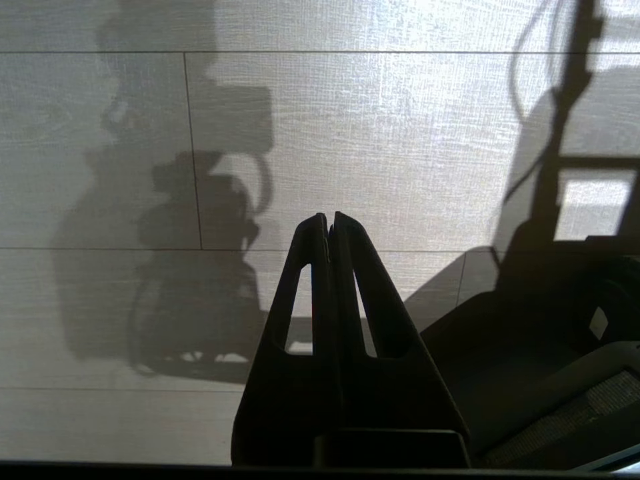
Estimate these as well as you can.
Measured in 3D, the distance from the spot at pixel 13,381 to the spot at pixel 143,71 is 42 cm.
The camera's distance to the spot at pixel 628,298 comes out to 40 cm.
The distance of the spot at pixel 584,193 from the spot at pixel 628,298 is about 11 cm.
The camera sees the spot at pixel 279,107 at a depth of 40 cm.
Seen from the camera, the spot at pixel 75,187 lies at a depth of 42 cm.
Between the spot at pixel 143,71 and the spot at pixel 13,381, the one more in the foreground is the spot at pixel 143,71.
